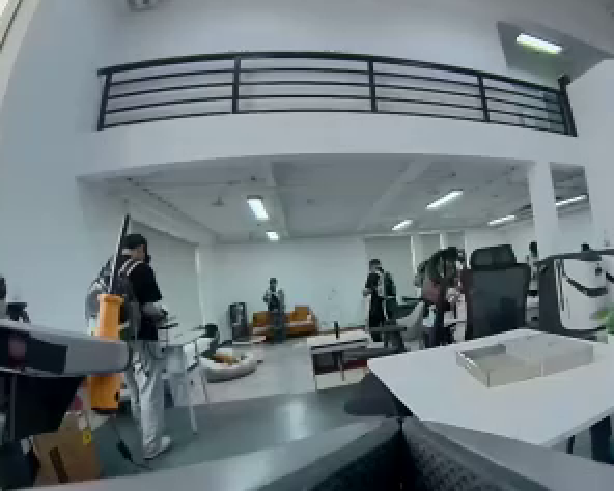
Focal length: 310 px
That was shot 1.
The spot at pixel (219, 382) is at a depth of 4.65 meters.
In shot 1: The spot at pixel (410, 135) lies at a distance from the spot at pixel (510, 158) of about 1.35 meters.
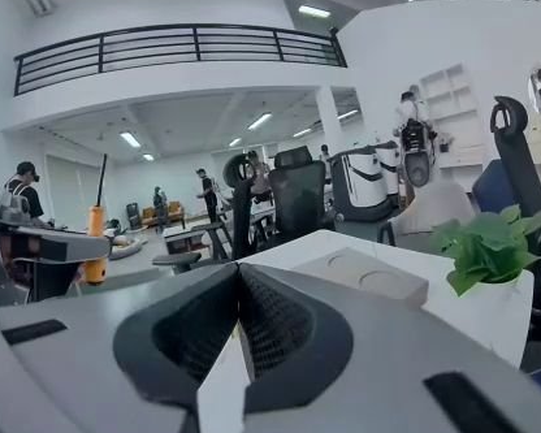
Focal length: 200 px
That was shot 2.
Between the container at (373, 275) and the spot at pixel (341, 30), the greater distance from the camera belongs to the spot at pixel (341, 30).
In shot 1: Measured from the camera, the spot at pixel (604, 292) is 2.23 meters away.
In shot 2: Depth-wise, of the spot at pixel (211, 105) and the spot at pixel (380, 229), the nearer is the spot at pixel (380, 229).
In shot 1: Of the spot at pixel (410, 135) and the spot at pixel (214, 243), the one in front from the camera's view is the spot at pixel (410, 135).
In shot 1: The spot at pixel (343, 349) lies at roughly 2.97 meters from the camera.
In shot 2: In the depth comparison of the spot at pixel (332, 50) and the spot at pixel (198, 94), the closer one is the spot at pixel (198, 94).
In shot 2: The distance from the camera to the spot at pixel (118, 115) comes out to 2.54 meters.
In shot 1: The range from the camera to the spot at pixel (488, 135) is 3.22 meters.
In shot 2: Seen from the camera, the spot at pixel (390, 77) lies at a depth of 2.55 meters.
